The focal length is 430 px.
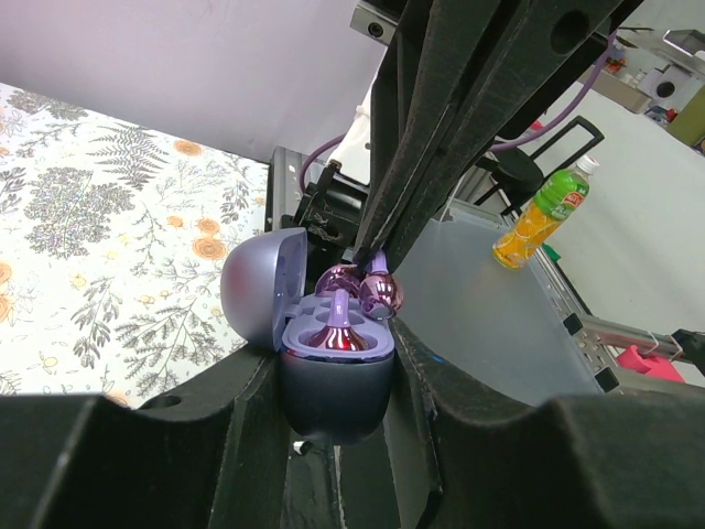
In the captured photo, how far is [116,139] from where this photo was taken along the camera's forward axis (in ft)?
1.921

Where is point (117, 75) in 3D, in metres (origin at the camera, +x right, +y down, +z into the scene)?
(-0.331, -0.282, 0.624)

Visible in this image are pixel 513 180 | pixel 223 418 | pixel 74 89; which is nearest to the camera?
pixel 223 418

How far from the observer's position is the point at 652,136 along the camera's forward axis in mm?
2134

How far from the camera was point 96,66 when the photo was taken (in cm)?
61.2

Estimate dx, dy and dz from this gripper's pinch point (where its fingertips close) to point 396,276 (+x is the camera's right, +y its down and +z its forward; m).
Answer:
(0.076, -0.007, 0.474)

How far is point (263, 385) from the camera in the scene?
0.288 ft

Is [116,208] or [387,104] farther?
[116,208]

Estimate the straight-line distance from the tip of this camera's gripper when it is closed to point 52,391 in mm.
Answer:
296

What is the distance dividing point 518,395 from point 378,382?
0.519 meters

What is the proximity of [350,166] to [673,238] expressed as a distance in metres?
2.162

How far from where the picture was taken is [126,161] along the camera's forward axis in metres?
0.561

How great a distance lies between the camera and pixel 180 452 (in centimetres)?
4.7

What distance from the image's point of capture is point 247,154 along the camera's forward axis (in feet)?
2.416

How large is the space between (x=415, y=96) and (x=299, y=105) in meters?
0.619

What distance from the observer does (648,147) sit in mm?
2141

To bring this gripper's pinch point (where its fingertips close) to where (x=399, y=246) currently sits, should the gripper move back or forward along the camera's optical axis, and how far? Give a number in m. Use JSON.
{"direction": "back", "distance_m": 0.021}

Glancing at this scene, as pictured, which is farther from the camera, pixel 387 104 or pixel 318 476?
pixel 318 476

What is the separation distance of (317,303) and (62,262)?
0.396 metres

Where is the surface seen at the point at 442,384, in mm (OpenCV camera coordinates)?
(19, 23, 85)

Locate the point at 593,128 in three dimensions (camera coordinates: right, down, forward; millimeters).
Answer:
(1041, -585, 1785)

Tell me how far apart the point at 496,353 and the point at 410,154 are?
0.531 meters

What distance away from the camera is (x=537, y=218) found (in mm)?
714

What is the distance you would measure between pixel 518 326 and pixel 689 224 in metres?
1.836

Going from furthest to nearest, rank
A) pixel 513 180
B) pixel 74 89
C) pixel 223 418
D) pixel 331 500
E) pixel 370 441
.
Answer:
1. pixel 513 180
2. pixel 74 89
3. pixel 370 441
4. pixel 331 500
5. pixel 223 418

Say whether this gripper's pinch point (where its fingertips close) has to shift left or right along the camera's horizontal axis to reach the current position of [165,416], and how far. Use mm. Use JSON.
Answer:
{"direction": "left", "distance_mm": 24}

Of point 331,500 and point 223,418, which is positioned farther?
point 331,500
